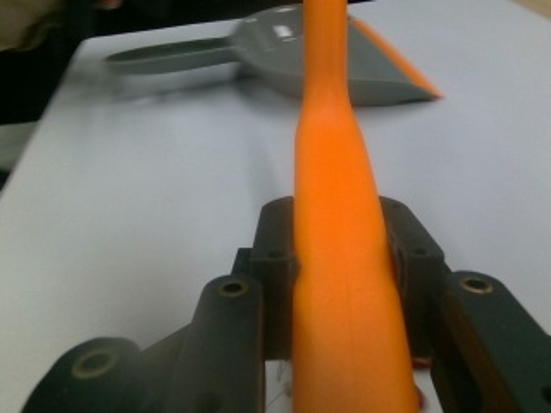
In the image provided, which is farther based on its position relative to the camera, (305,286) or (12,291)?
(12,291)

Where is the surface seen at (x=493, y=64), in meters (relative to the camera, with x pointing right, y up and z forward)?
(0.192, 0.125, 0.317)

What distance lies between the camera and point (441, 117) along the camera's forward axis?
0.881 feet

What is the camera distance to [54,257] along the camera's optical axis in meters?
0.21

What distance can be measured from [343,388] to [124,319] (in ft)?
0.47

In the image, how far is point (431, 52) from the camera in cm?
34.6

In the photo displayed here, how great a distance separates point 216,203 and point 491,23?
36.0 centimetres

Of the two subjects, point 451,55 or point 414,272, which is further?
point 451,55

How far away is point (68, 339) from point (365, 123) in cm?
22.5

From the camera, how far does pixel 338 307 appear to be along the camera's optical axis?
7.3cm

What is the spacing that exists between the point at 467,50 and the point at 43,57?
427mm

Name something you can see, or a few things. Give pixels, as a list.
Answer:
- dustpan (372, 71)

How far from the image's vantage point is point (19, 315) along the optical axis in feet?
0.62

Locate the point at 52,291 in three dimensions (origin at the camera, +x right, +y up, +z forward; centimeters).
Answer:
(-11.3, -4.3, 19.6)

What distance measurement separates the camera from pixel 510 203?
0.20 meters

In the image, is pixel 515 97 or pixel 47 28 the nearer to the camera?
pixel 515 97

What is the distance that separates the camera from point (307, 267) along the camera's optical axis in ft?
0.27

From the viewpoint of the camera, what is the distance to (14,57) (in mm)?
382
